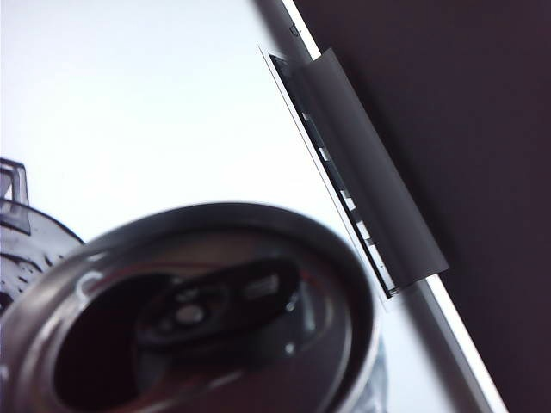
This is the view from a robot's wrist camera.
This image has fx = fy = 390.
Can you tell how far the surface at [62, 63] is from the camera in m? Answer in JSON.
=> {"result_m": 0.29}
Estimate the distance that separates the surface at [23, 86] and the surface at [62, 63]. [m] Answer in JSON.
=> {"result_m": 0.04}
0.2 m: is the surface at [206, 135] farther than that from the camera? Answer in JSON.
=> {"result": true}
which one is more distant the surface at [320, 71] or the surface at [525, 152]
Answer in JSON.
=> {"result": "surface at [320, 71]"}
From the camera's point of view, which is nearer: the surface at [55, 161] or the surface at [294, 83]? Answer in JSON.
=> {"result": "surface at [55, 161]"}
